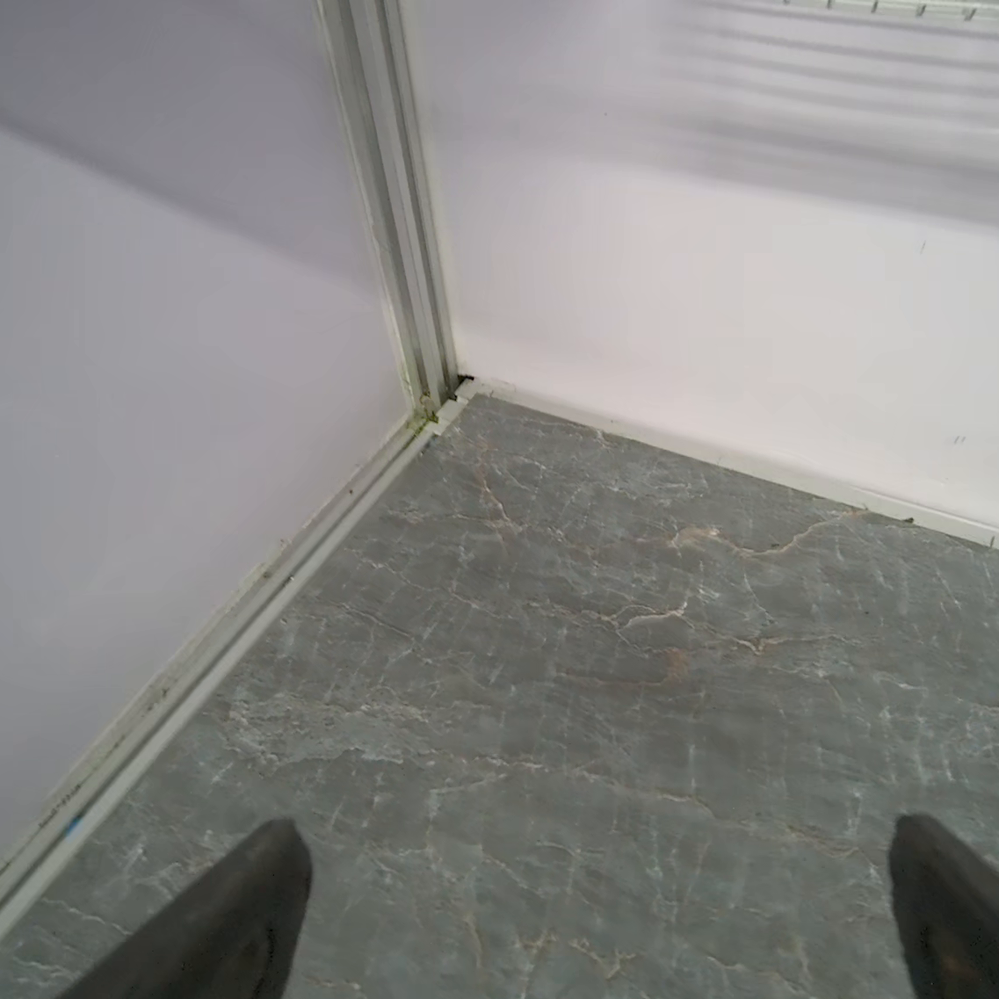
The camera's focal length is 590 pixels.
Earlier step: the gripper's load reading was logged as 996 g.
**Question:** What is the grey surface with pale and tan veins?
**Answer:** It is a flat surface with a stone or marble look.

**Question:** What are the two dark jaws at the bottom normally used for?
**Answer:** Gripping and holding objects

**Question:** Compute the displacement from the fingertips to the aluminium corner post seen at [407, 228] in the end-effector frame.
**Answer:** Left: 4.8 inches, up: 2.8 inches, forward: 16.0 inches

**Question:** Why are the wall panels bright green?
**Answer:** The wall panels aren't green; they are plain white.

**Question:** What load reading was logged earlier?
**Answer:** 996 g

